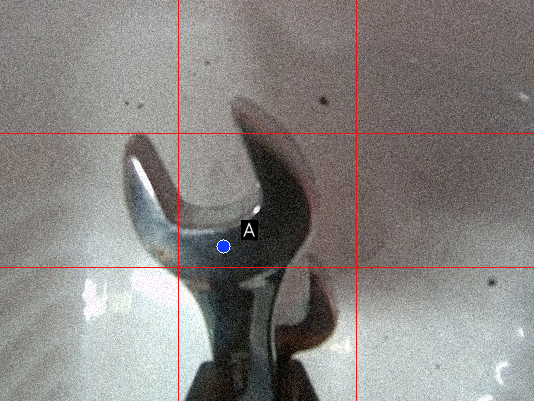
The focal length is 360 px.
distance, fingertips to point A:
42 millimeters
